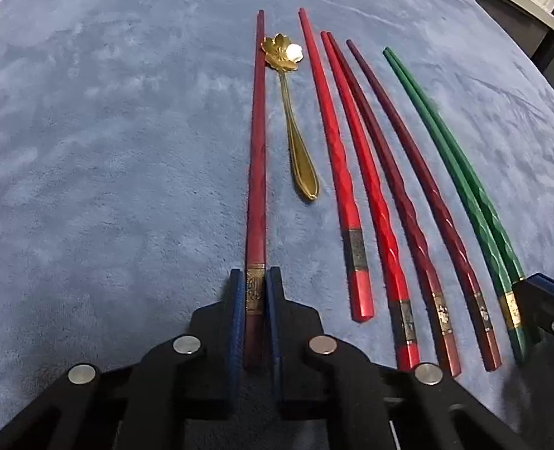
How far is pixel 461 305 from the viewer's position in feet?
0.479

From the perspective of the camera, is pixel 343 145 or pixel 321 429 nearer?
pixel 321 429

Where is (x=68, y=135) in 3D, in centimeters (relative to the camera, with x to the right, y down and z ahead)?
(-10.0, -4.1, 13.9)

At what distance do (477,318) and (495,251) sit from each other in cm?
4.4

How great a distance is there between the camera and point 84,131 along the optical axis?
142 millimetres

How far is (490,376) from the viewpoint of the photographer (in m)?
0.131

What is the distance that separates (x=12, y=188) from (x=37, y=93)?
0.211ft

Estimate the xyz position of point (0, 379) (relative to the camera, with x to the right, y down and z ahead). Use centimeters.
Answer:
(-9.9, 6.1, 8.5)

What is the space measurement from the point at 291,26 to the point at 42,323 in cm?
24.7

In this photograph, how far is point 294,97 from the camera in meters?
0.186

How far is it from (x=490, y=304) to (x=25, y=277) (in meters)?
0.212

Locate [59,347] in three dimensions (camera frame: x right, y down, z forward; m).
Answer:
(-0.076, 0.046, 0.099)

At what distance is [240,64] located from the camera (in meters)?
0.190

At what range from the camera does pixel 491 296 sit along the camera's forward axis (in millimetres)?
153

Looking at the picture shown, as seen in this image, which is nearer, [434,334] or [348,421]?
[348,421]

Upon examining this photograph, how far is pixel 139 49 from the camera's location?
17.9 cm

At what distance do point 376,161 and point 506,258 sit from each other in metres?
0.095

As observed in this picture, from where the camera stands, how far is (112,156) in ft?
0.459

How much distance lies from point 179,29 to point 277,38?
0.068m

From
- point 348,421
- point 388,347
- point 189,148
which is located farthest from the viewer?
point 189,148

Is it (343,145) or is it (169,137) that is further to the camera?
(343,145)

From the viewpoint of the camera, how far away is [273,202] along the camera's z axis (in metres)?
0.150

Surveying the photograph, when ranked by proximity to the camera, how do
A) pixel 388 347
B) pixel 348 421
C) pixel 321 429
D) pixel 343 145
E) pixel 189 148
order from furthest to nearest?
1. pixel 343 145
2. pixel 189 148
3. pixel 388 347
4. pixel 321 429
5. pixel 348 421
